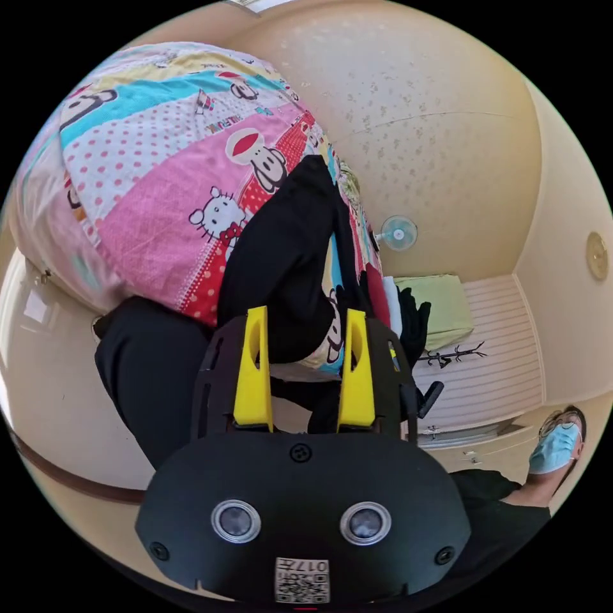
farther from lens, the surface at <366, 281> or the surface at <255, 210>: the surface at <366, 281>
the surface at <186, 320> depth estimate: 22.3 cm
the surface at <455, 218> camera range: 152.3 cm
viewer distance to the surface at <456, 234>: 170.5 cm
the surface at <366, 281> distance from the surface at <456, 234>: 197.1 cm
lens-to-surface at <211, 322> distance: 23.3 cm
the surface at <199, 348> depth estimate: 23.1 cm
